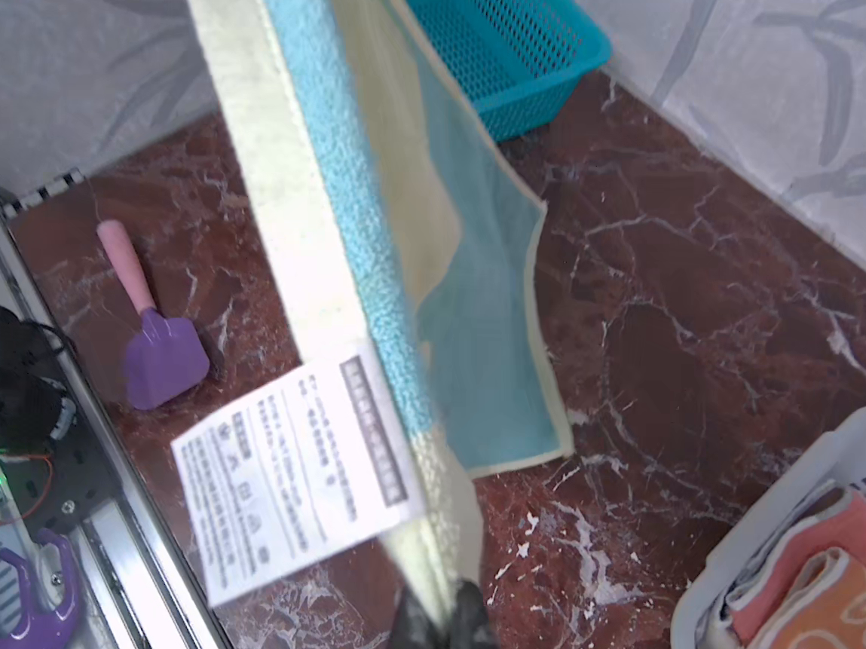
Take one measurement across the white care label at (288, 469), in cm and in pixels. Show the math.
Actual size ≈ 2.9 cm
Edges: (254, 390), (328, 558)
Size in pixels = √((328 − 254)² + (558 − 390)²) = 184 px
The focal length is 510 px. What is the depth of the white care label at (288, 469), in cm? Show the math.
Depth = focal length × actual size ÷ size in pixels = 510 × 2.9 ÷ 184 = 8.0 cm
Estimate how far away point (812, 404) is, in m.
0.499
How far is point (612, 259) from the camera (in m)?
0.563
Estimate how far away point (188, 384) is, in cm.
46.3
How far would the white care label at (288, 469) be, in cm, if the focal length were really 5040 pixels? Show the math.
Depth = focal length × actual size ÷ size in pixels = 5040 × 2.9 ÷ 184 = 79.4 cm
